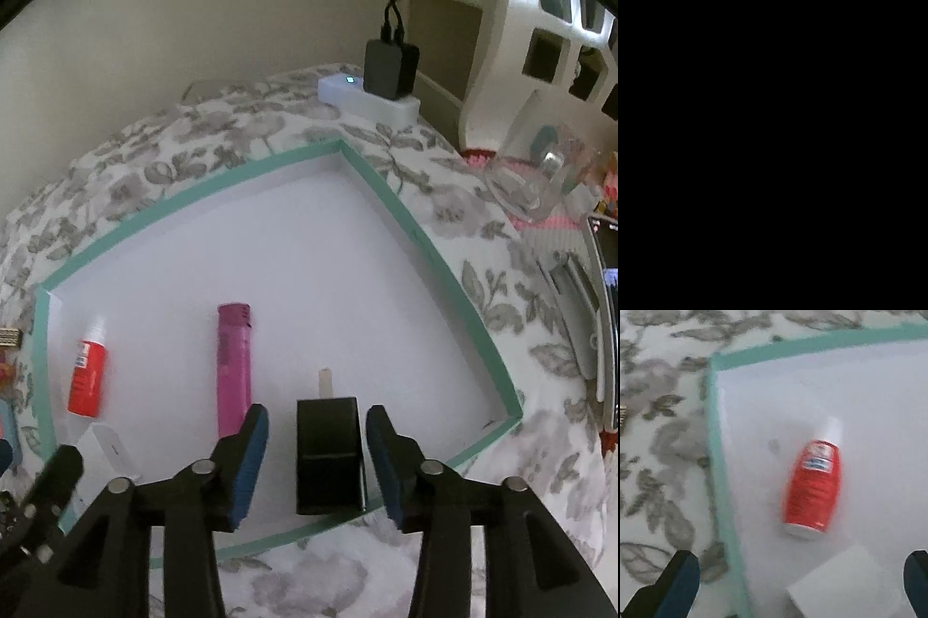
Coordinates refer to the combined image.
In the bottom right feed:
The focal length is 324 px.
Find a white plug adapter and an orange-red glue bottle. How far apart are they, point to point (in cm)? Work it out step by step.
White plug adapter: pixel (845, 597), depth: about 13.9 cm
Orange-red glue bottle: pixel (811, 488), depth: about 17.0 cm
Gap in the image plane: about 5.0 cm
Depth gap = 17.0 - 13.9 = 3.1 cm
Straight-line distance = sqrt(gap in the image plane^2 + depth gap^2) = sqrt(5.0^2 + 3.1^2) = 5.9 cm
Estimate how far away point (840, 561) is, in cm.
14.6
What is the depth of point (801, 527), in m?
0.16
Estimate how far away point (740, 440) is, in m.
0.21
